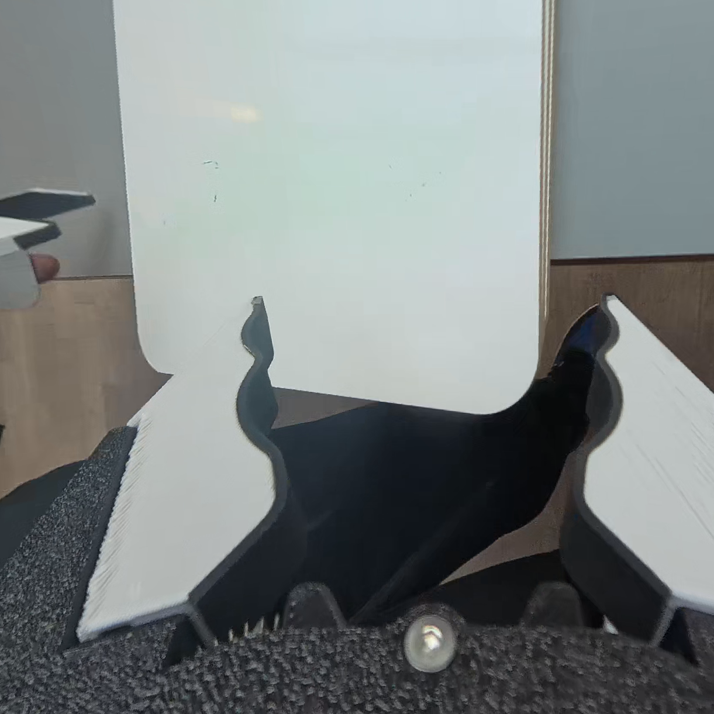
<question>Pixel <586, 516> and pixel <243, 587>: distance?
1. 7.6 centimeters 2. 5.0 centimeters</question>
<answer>2.</answer>
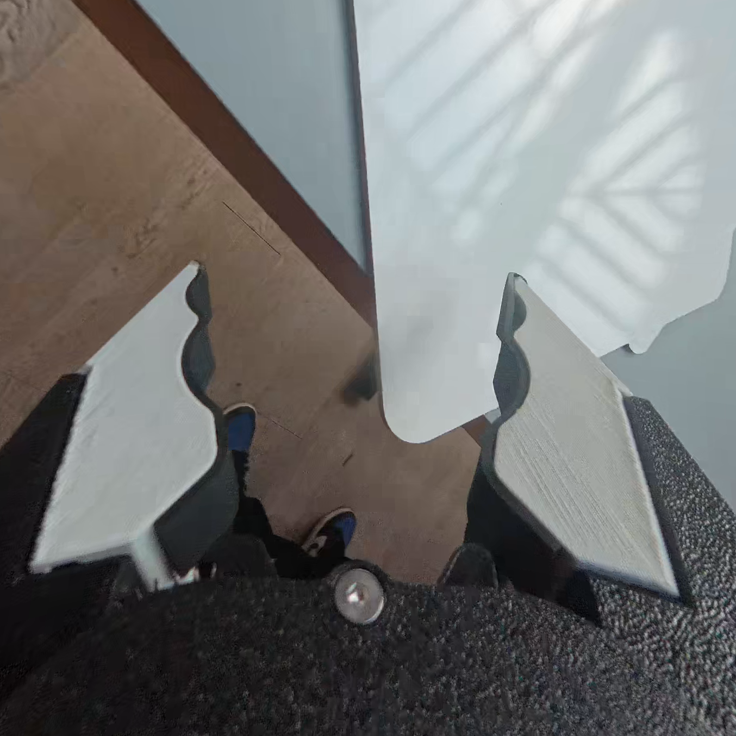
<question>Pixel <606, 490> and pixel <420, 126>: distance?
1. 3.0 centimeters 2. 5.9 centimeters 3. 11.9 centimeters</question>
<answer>3.</answer>
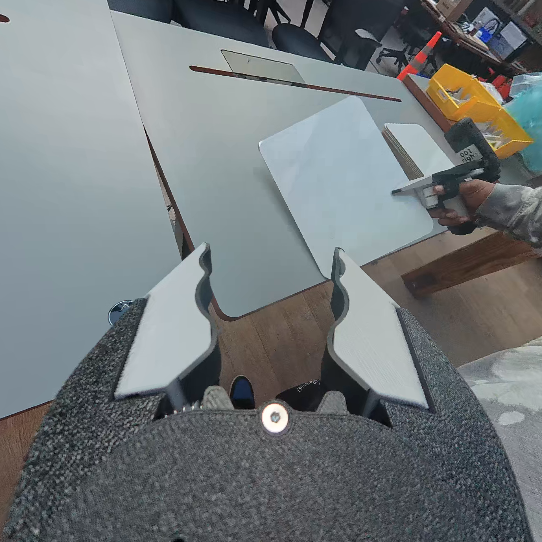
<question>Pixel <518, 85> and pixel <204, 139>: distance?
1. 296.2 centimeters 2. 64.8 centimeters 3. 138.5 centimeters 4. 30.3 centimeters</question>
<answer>3.</answer>
